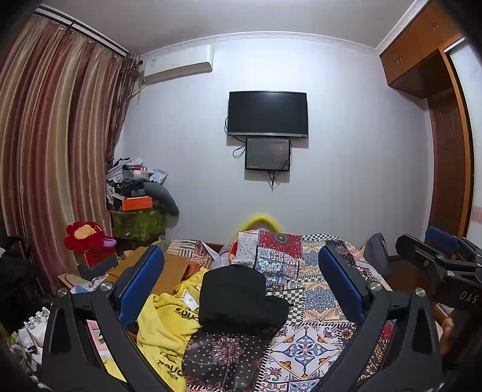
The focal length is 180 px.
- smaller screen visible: Yes
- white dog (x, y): Not in this picture
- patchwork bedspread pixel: (316, 301)
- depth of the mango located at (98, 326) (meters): Can't see any mango
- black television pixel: (268, 113)
